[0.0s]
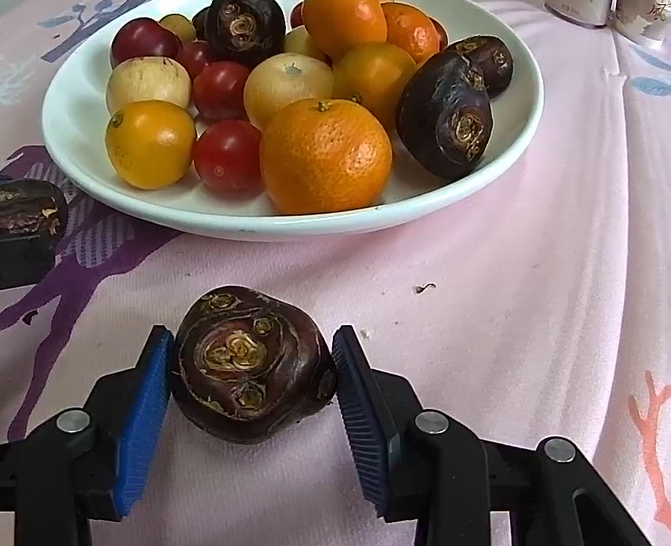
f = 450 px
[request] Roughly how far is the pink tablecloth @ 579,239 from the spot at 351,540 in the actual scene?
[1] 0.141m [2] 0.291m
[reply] 1
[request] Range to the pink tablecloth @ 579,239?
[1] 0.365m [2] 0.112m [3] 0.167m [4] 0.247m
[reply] 3
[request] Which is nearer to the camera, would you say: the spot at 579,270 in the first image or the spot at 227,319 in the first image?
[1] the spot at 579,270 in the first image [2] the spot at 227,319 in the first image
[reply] 2
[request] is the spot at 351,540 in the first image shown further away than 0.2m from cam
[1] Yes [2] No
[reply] 2
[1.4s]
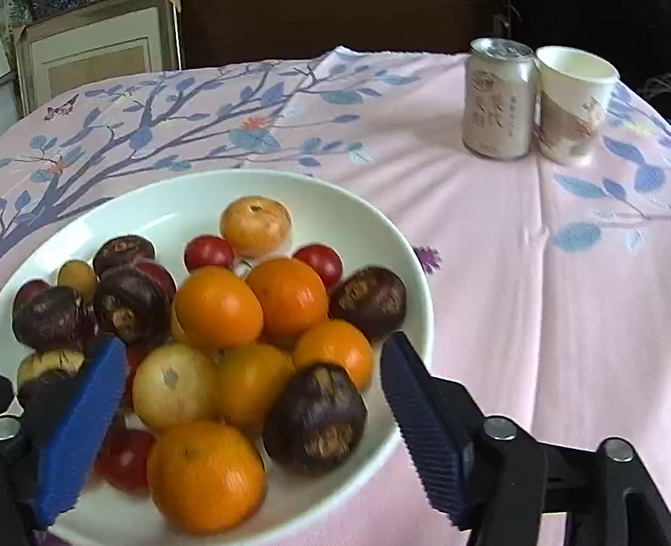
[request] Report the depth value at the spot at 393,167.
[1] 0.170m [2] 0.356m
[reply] 2
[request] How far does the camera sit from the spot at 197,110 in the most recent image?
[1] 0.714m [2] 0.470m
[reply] 2
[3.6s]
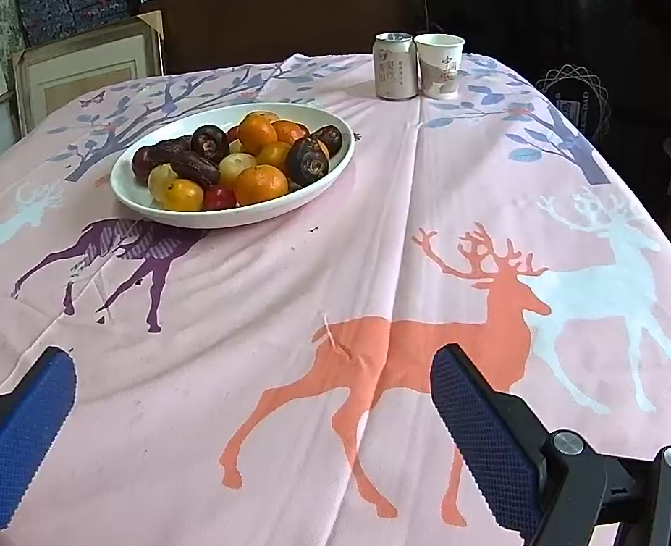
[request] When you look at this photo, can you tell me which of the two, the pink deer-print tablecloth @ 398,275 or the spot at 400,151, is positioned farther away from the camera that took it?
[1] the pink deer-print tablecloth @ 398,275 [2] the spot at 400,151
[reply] 2
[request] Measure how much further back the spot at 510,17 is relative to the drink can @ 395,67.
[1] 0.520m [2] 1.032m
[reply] 1
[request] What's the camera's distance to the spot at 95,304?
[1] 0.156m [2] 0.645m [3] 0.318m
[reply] 3
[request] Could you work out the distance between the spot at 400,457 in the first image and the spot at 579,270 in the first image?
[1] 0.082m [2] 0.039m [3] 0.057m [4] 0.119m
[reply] 4
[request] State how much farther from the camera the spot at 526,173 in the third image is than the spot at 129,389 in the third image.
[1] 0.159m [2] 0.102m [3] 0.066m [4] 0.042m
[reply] 1
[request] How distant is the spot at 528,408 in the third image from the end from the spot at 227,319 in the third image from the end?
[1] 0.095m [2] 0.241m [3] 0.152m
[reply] 1
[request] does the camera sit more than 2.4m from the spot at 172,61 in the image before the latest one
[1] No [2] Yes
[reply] 1
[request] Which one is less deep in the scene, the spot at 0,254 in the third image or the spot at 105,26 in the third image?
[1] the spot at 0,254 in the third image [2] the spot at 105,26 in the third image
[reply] 1
